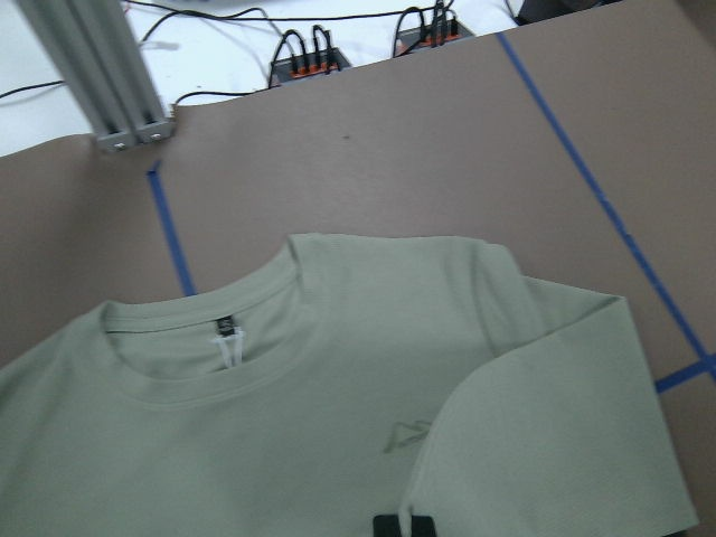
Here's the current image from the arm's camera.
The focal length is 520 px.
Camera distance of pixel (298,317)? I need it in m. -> The distance between the lens and pixel (298,317) is 0.434 meters.
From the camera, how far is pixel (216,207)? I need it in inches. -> In camera coordinates, pixel (216,207) has a depth of 18.4 inches.
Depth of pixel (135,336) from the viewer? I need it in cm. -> From where the picture was taken, pixel (135,336) is about 41.5 centimeters away.
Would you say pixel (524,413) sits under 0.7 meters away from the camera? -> Yes.
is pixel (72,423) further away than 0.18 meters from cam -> Yes.
